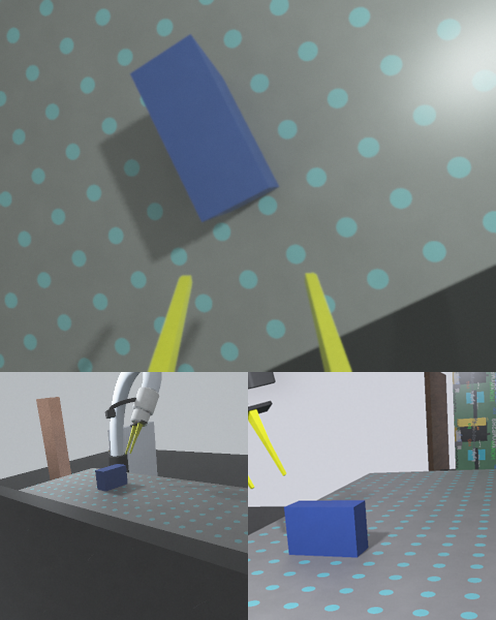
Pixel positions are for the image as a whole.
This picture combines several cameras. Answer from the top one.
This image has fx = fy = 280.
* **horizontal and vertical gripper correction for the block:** left 2.4 cm, then up 4.4 cm
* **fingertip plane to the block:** 6.4 cm
